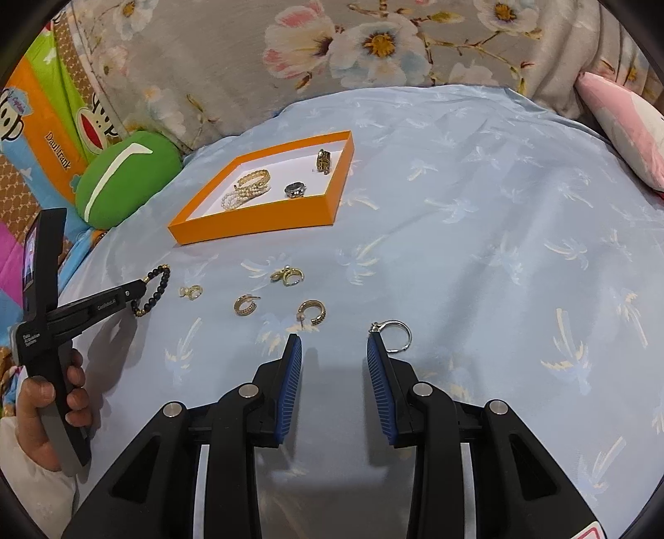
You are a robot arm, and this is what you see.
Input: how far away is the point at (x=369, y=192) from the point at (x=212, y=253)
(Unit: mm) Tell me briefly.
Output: Approximately 179 millimeters.
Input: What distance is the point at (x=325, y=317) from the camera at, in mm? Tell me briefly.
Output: Depth: 163 millimeters.
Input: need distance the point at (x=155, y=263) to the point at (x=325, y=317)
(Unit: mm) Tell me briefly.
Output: roughly 261 millimeters
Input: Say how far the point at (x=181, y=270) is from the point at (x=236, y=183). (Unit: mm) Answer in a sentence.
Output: I'd say 197 millimeters.
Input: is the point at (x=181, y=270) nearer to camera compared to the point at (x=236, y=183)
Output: yes
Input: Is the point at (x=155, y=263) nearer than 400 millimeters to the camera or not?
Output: yes
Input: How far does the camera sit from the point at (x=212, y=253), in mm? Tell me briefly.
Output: 251 millimeters or so.
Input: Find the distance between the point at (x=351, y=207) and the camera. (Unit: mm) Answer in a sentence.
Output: The camera is 246 millimeters from the point at (x=351, y=207).
